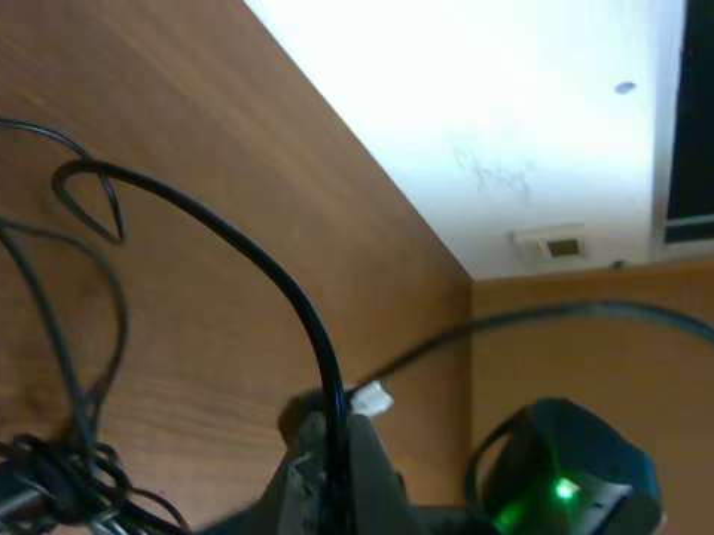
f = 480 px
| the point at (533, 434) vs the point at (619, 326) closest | The point at (533, 434) |
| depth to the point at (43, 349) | 28.3 centimetres |
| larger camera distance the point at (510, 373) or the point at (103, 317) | The point at (510, 373) |
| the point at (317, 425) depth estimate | 8.6 centimetres |
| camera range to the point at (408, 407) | 75.4 centimetres |
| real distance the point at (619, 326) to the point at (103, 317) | 95.9 centimetres |
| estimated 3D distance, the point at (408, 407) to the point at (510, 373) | 37.6 centimetres |
